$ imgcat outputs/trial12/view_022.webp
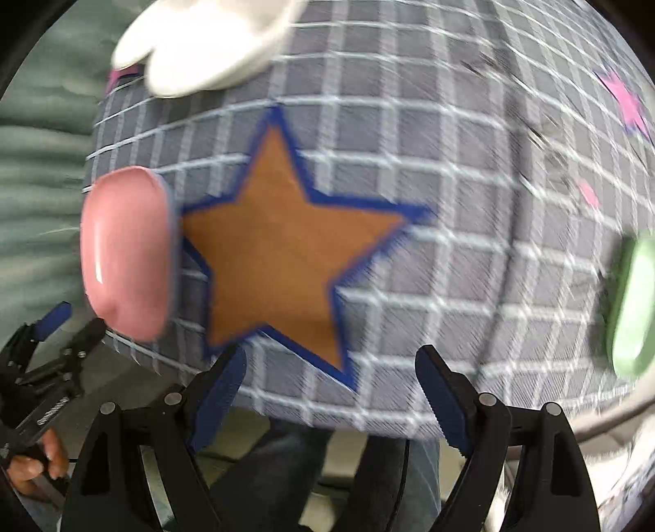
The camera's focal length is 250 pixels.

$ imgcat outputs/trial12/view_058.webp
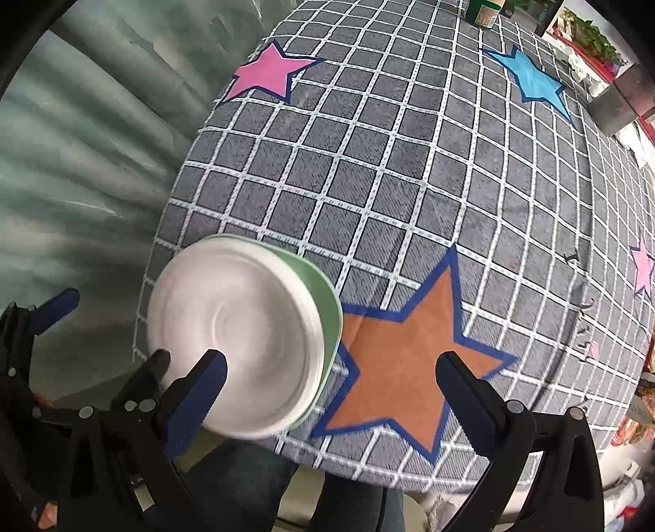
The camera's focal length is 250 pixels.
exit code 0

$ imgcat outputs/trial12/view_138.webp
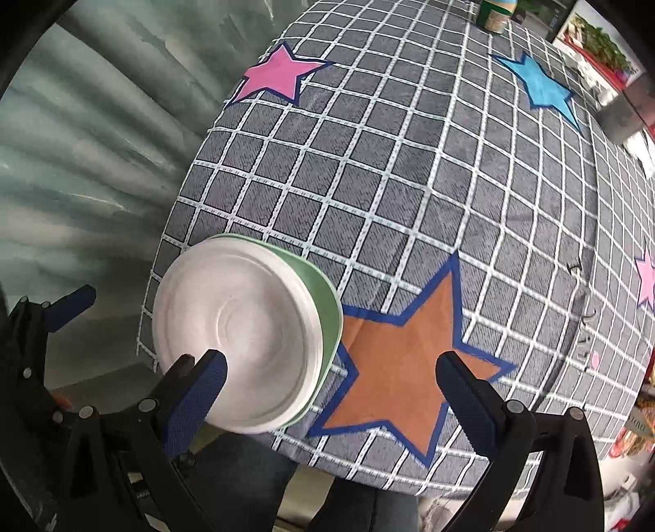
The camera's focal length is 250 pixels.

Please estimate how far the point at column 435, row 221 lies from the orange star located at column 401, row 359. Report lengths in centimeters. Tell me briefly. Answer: About 12.8 centimetres, straight-line.
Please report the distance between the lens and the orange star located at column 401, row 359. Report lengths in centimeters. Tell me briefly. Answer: Looks like 20.9 centimetres.
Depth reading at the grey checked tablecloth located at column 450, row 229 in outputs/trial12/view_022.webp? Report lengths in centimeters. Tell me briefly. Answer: About 19.4 centimetres from the camera.
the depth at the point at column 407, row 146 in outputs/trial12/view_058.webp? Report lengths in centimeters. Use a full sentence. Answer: The camera is 20.9 centimetres from the point at column 407, row 146 in outputs/trial12/view_058.webp.
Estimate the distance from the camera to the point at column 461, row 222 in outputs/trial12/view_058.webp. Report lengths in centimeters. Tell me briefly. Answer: About 20.0 centimetres.
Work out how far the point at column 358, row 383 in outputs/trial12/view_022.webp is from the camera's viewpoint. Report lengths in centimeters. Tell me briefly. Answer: Roughly 23.4 centimetres from the viewpoint.
